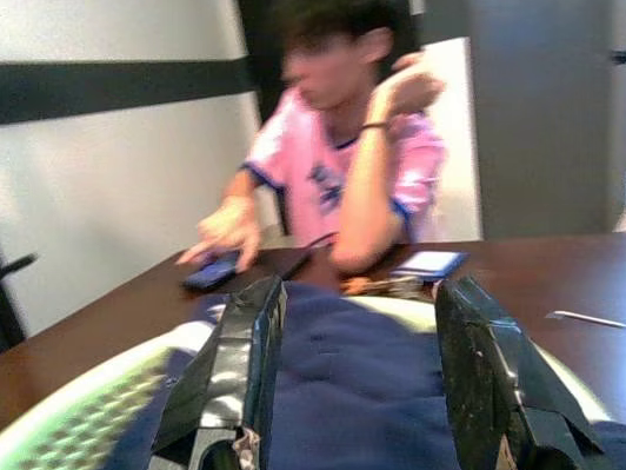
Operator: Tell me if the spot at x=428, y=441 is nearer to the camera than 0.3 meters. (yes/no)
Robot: yes
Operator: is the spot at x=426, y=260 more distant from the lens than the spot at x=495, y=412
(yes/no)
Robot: yes
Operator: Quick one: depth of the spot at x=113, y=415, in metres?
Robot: 0.283 meters
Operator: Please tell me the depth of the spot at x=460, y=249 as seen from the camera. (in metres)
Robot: 0.639 meters
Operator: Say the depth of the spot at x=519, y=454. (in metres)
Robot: 0.066 meters
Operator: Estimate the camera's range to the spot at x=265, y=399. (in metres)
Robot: 0.079 meters
